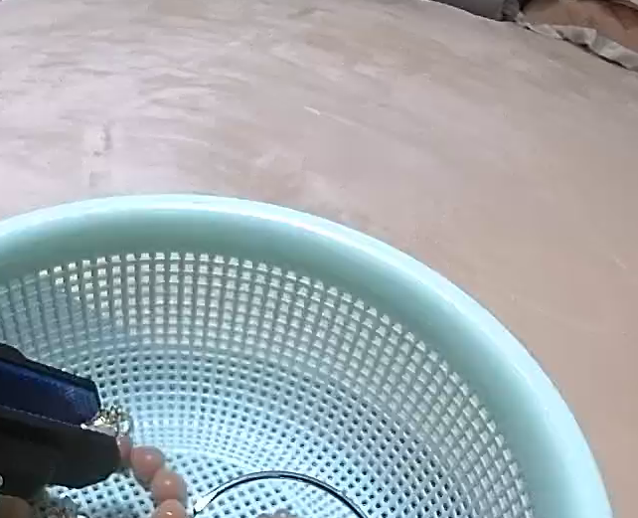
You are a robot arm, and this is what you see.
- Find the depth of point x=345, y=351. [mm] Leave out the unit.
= 200
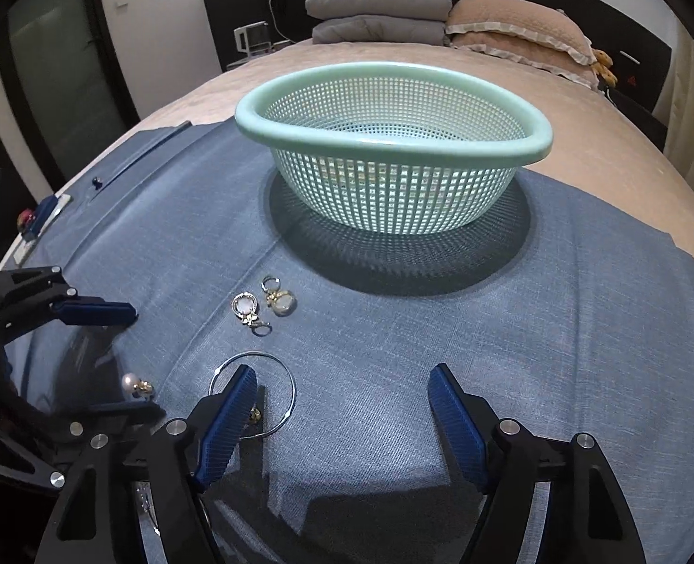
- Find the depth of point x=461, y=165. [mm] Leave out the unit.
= 101
